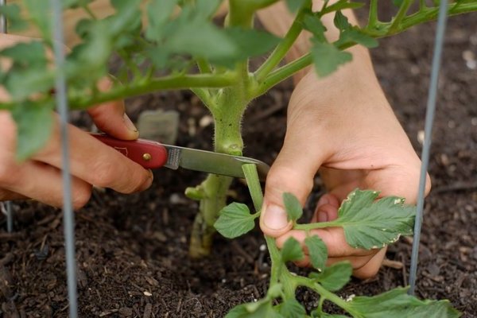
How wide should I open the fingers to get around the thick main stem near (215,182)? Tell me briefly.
Measured across, the thick main stem near (215,182) comes to 1.6 cm.

